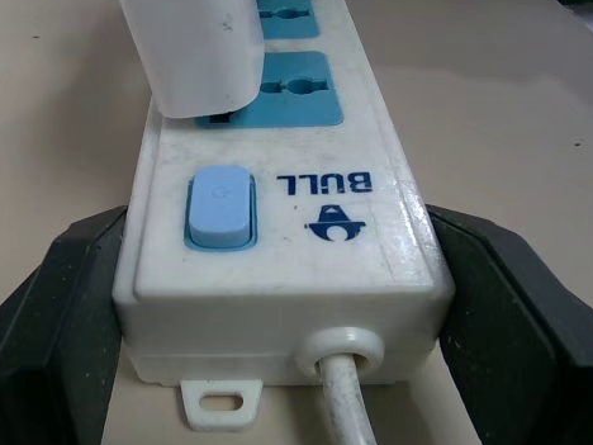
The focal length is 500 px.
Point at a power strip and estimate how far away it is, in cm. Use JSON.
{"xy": [340, 273], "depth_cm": 8.0}
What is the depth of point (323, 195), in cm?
9.2
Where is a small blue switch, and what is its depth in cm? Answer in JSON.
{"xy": [218, 217], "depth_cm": 8.5}
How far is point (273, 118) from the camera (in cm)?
10.9
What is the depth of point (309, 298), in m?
0.079
